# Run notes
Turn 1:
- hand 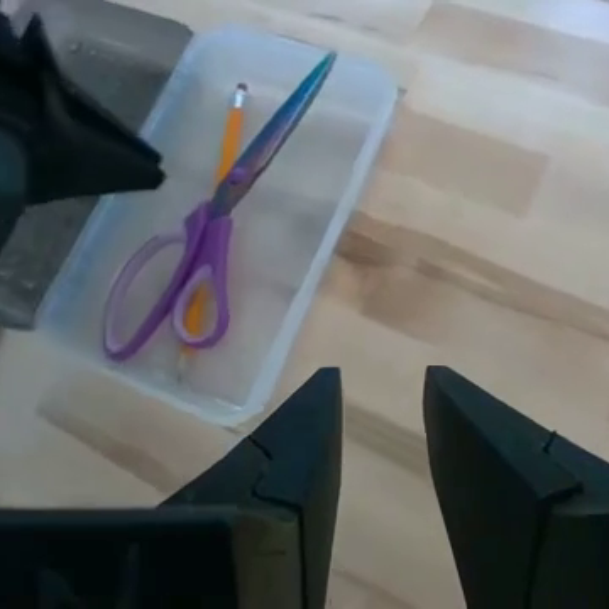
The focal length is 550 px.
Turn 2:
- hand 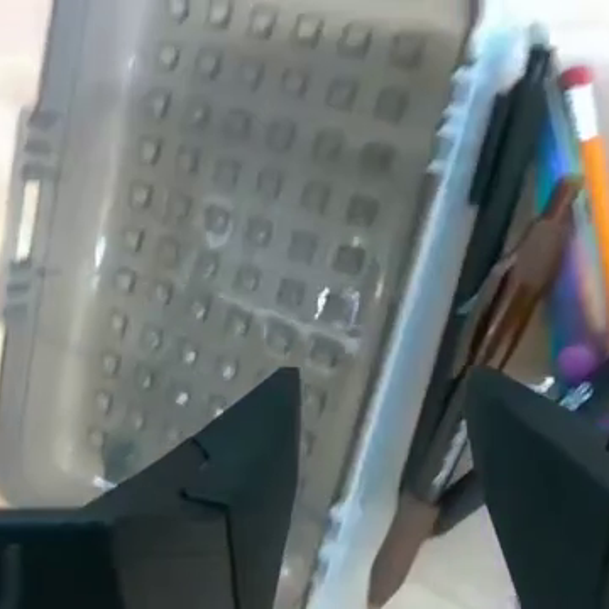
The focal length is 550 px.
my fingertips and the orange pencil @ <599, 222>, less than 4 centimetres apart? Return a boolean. False
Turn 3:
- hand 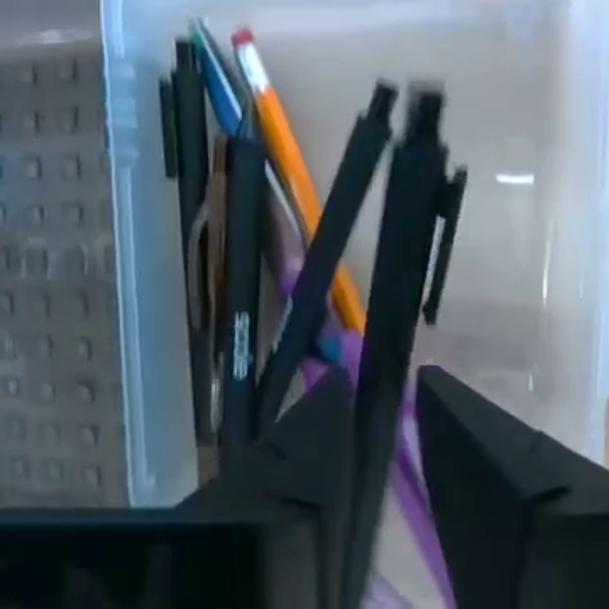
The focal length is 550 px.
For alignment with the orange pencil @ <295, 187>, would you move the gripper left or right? Left.
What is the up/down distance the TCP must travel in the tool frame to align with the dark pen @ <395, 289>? Up 1.5 centimetres.
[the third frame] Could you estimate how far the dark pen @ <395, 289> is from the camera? 12.6 centimetres.
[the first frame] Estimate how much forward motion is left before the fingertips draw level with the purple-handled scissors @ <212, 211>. 23.6 centimetres.
